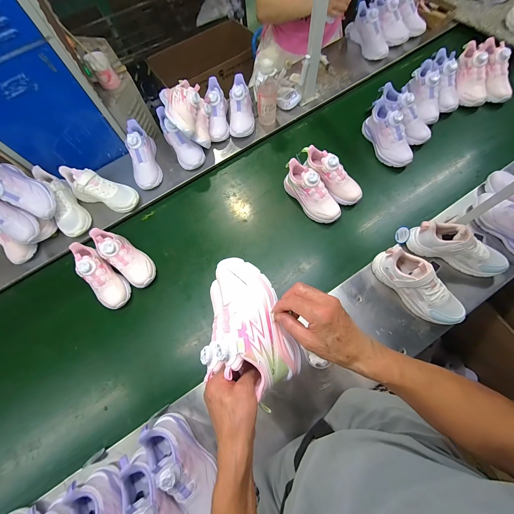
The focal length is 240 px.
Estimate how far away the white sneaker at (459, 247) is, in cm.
61.3
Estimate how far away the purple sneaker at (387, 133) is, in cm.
79.1
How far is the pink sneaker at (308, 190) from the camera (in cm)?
72.7
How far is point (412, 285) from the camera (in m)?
0.555
